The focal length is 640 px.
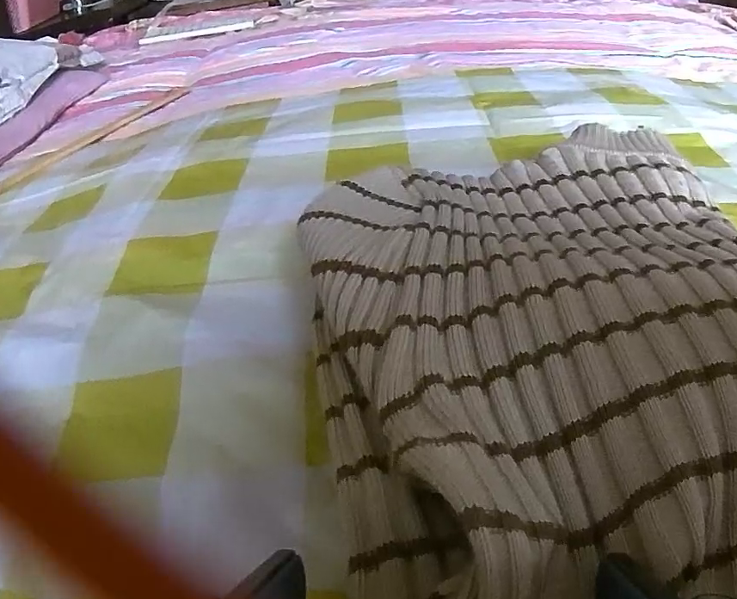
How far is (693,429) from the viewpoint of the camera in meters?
0.150

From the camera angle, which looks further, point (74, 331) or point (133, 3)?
point (133, 3)

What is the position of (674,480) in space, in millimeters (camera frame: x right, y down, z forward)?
(76, 43, 142)

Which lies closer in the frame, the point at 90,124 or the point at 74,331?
the point at 74,331

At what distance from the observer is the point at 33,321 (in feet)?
1.028

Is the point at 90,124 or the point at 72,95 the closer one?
the point at 90,124

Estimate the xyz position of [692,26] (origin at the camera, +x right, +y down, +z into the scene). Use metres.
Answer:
(0.477, -0.447, 0.840)

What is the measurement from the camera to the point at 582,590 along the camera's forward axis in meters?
0.130

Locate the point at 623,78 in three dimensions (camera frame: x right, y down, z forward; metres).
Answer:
(0.240, -0.226, 0.571)

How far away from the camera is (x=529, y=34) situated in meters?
0.796

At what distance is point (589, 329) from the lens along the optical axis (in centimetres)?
18.3

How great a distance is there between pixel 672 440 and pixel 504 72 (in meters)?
0.518

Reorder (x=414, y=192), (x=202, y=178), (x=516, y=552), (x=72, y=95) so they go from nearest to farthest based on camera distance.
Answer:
(x=516, y=552) < (x=414, y=192) < (x=202, y=178) < (x=72, y=95)

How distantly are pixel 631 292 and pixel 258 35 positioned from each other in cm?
88.8

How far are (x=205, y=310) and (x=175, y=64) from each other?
0.715 m

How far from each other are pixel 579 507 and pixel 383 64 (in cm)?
62.5

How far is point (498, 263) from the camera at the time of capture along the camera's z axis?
221 millimetres

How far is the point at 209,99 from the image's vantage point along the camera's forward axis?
0.674 meters

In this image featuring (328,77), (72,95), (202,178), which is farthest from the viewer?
(72,95)

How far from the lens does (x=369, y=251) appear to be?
233 mm

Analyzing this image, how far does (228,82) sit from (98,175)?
0.985 feet

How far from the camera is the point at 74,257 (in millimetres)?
364

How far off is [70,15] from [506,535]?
1.630 meters
